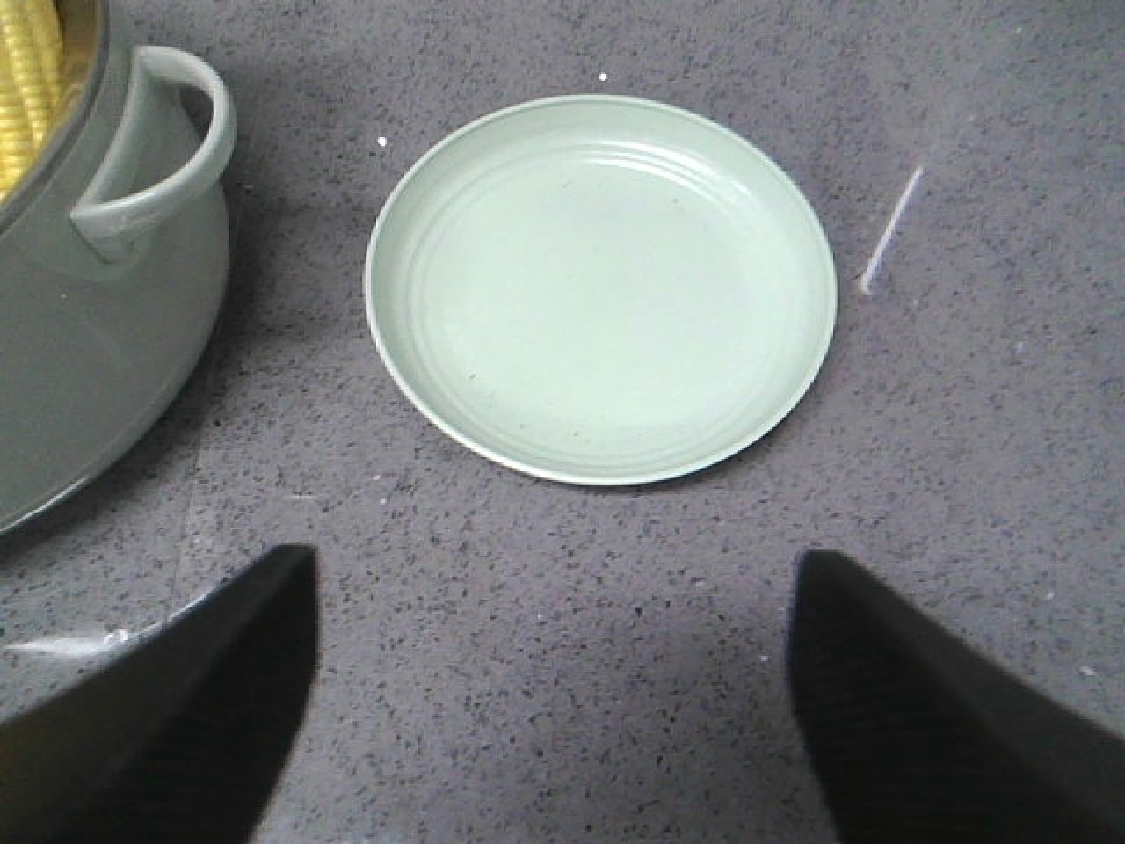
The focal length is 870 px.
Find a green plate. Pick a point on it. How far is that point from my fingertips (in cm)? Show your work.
Where the fingertips would meet: at (564, 612), depth ≈ 12.0 cm
Green plate: at (598, 289), depth ≈ 39.3 cm
Ahead = object depth − fingertip depth = 39.3 − 12.0 = 27.3 cm
Right of the fingertips ≈ 1.6 cm
Down from the fingertips ≈ -7.8 cm
Total distance = √(ahead² + right² + down²) = √(27.3² + 1.6² + (-7.8)²) = 28.4 cm
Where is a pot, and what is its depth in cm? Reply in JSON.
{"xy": [90, 333], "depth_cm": 28.9}
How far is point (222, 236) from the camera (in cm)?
35.8
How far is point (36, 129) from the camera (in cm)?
27.5
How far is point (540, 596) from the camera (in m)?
0.336
